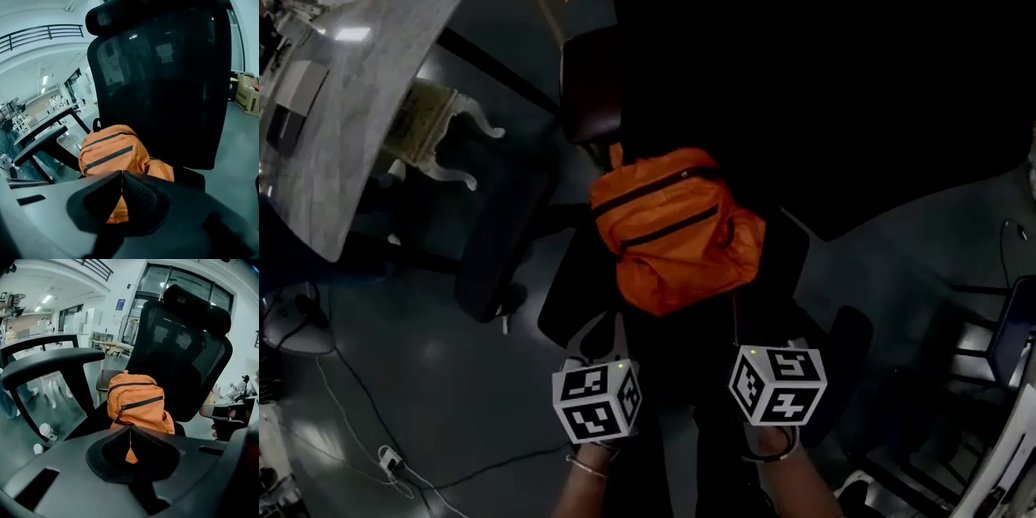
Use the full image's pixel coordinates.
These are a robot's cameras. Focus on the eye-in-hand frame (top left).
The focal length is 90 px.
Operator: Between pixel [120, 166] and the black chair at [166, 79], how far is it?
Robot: Approx. 26.3 centimeters
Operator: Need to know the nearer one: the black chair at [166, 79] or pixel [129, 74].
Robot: The black chair at [166, 79]
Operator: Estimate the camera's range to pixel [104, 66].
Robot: Approx. 28.5 centimeters
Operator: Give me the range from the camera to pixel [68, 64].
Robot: Approx. 327.9 centimeters
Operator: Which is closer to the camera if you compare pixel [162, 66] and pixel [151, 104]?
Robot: Pixel [162, 66]
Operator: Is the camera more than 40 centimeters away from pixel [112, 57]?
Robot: No
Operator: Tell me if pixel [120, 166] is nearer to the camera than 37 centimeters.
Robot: Yes
